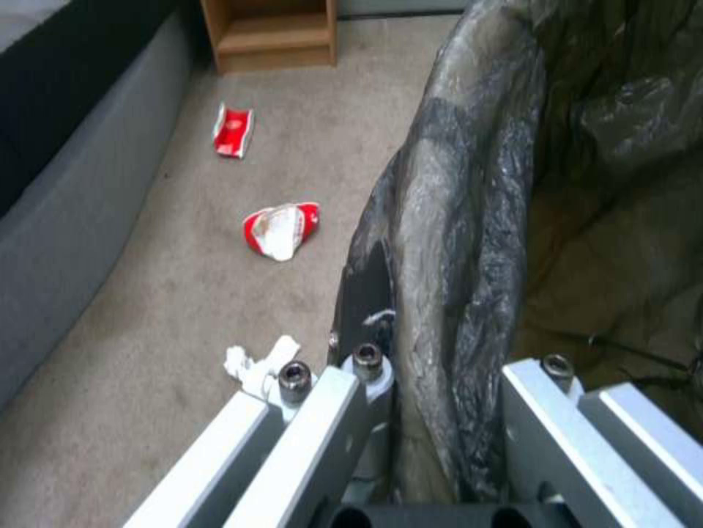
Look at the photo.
Is point (444,106) at less than 7 centimetres from the camera?
[A] Yes
[B] No
[B] No
What distance is point (367,99) from the camera at?
[A] 171.4 centimetres
[B] 104.2 centimetres
[C] 38.5 centimetres
[D] 63.4 centimetres
[B] 104.2 centimetres
How far from the camera would you say point (191,24) is?
[A] 112.1 centimetres
[B] 67.0 centimetres
[C] 187.6 centimetres
[A] 112.1 centimetres
Point (476,121) vs point (236,309): is the first one farther from the camera?
[A] Yes
[B] No
[B] No
Is point (57,112) less than 30 centimetres from the camera?
[A] No
[B] Yes
[A] No
What's the depth of point (138,382) in this frame?
[A] 27.8 centimetres
[B] 40.7 centimetres
[C] 59.7 centimetres
[D] 19.0 centimetres
[C] 59.7 centimetres
